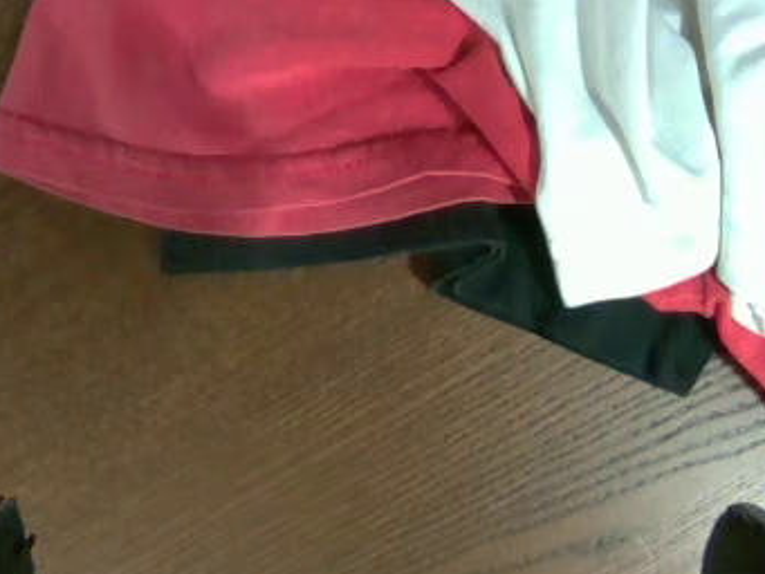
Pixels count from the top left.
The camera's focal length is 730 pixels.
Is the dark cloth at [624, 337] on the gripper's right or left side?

The answer is right.

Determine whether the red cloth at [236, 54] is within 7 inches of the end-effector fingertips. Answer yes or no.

Yes.

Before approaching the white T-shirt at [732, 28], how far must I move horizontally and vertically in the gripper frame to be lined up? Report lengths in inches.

Shift 3.4 inches to the right and 2.1 inches up.

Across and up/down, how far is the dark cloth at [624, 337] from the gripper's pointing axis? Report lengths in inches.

The alignment correction needed for the dark cloth at [624, 337] in the end effector's frame is 2.8 inches to the right and 1.1 inches down.

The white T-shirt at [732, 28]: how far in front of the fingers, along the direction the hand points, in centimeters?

It's 10.9 centimeters.

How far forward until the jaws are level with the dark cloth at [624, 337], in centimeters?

About 10.4 centimeters, forward only.

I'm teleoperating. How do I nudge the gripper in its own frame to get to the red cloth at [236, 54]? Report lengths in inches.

The hand-frame displacement from the fingertips to the red cloth at [236, 54] is 1.4 inches to the left, 1.7 inches up and 4.9 inches forward.

